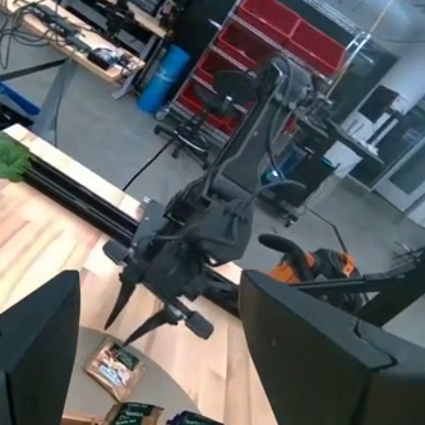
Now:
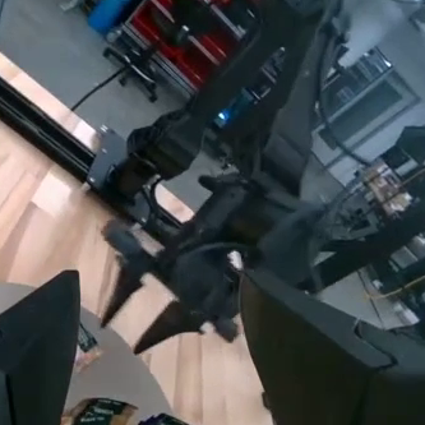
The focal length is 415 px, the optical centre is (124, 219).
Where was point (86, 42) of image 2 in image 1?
[137, 124]
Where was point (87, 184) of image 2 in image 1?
[131, 248]
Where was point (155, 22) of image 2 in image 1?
[199, 96]
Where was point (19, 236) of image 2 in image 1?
hidden
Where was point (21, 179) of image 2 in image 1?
[74, 248]
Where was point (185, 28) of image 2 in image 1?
[229, 98]
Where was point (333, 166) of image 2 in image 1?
[412, 211]
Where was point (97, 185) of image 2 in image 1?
[140, 249]
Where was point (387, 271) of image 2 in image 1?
out of view
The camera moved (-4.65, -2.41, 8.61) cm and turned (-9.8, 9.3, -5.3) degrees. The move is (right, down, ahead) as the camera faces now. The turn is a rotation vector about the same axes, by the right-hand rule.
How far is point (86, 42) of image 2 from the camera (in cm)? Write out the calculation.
Match in image 1: (137, 124)
Lens distortion: small
With the camera's turn undone = (137, 124) rotated by (9.8, -9.3, 5.3) degrees = (81, 43)
Disparity in x = 81 − 86 = -5 px, too small to triangulate
Depth by eye ≈ 368.8 cm
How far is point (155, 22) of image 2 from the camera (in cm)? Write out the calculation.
Match in image 1: (199, 96)
Lens distortion: small
With the camera's turn undone = (199, 96) rotated by (9.8, -9.3, 5.3) degrees = (148, 22)
Disparity in x = 148 − 155 = -7 px, too small to triangulate
Depth by eye ≈ 365.5 cm
